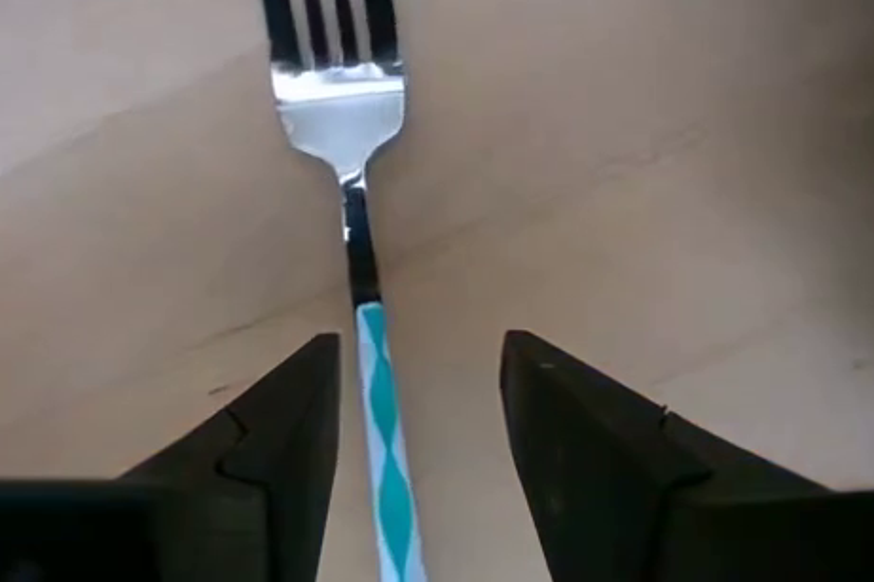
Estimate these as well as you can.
Query: Distance and direction, both horizontal and vertical, from the gripper's aim to the silver fork at (340, 93)? (Unit: centimetres) Round it.
Result: left: 1 and up: 4
Query: How far in front of the end effector tip, along its axis, is the silver fork at (340, 93)? (Unit: centimetres) Round it. Digits only.
Result: 2
Query: How much distance separates the camera from the teal-and-white handle at (380, 400)? (Unit: centimetres) Round it. Digits only.
Result: 12
